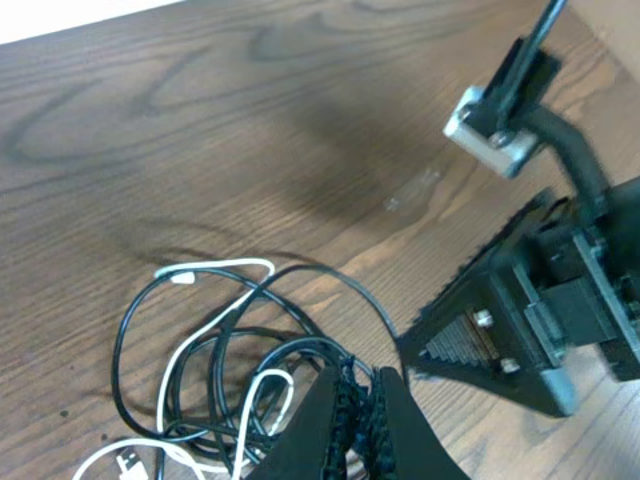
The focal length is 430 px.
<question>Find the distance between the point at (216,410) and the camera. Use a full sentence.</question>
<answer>The distance between the lens and the point at (216,410) is 330mm.</answer>
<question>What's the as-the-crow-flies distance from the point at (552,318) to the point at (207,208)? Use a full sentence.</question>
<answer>Measured in 3D, the distance from the point at (552,318) to the point at (207,208) is 307mm.</answer>
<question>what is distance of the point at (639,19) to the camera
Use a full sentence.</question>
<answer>Seen from the camera, the point at (639,19) lies at a depth of 610mm.</answer>
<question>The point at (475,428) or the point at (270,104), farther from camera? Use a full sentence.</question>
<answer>Of the point at (475,428) and the point at (270,104), the one with the larger depth is the point at (270,104).</answer>
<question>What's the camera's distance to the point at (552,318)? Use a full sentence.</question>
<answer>Relative to the camera, the point at (552,318) sits at a depth of 150mm.</answer>
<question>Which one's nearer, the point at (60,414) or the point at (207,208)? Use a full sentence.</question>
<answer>Of the point at (60,414) and the point at (207,208), the one in front from the camera's view is the point at (60,414).</answer>
